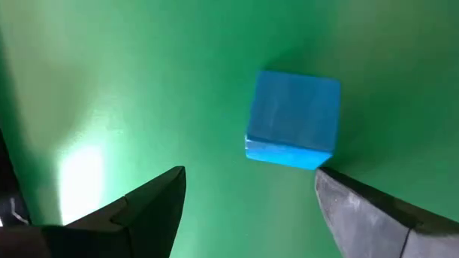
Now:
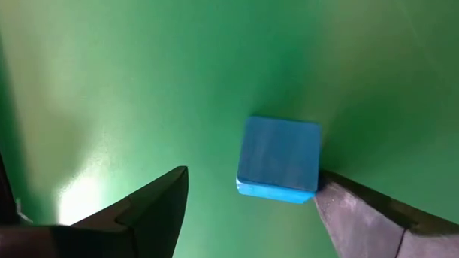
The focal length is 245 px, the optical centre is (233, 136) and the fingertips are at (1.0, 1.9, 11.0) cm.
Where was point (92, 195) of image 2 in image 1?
[94, 159]
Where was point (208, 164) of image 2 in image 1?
[216, 121]
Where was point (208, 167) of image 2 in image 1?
[214, 127]
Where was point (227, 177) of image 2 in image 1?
[234, 138]
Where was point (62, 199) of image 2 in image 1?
[61, 162]
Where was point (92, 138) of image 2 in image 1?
[92, 94]
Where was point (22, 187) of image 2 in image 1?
[16, 146]
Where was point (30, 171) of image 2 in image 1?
[23, 126]
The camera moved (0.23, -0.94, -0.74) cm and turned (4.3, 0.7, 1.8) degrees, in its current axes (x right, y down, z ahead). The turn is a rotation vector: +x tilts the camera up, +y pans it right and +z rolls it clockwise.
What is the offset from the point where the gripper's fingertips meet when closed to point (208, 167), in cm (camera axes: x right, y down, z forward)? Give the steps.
Same point in image 1: (214, 127)
Lens distortion: small
Without the rotation = (214, 127) rotated by (-4.3, -0.7, -1.8) degrees = (211, 146)
Disparity in y = 146 − 167 = -21 px
Pixels from centre = 146 − 136 = 10 px
Depth = (focal length × move down − pixels from centre × move ahead) / disparity = (245 × (-0.94) − 10 × (-0.74)) / (-21) = (-230.3 − (-7.4)) / (-21) = -222.9 / (-21) = 10.6 cm
Right of the camera = (x − centre x) × depth / focal length = (208 − 233) × 10.6 / 245 = -1.1 cm
Down from the camera = (y − centre y) × depth / focal length = (167 − 136) × 10.6 / 245 = 1.3 cm
Offset = (right, down, depth) − fingertips = (-1.1, 1.3, 10.6) − (1.0, 1.9, 11.0) = (-2.1, -0.6, -0.4) cm
Between the fingers? maybe
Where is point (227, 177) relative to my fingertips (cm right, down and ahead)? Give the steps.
Same point in image 1: (234, 138)
Lens distortion: small
Without the rotation = (234, 138) rotated by (-4.3, -0.7, -1.8) degrees = (231, 156)
Disparity in y = 156 − 177 = -21 px
Pixels from centre = 156 − 136 = 20 px
Depth = (focal length × move down − pixels from centre × move ahead) / disparity = (245 × (-0.94) − 20 × (-0.74)) / (-21) = (-230.3 − (-14.8)) / (-21) = -215.5 / (-21) = 10.3 cm
Right of the camera = (x − centre x) × depth / focal length = (227 − 233) × 10.3 / 245 = -0.3 cm
Down from the camera = (y − centre y) × depth / focal length = (177 − 136) × 10.3 / 245 = 1.7 cm
Offset = (right, down, depth) − fingertips = (-0.3, 1.7, 10.3) − (1.0, 1.9, 11.0) = (-1.3, -0.2, -0.7) cm
Between the fingers? yes
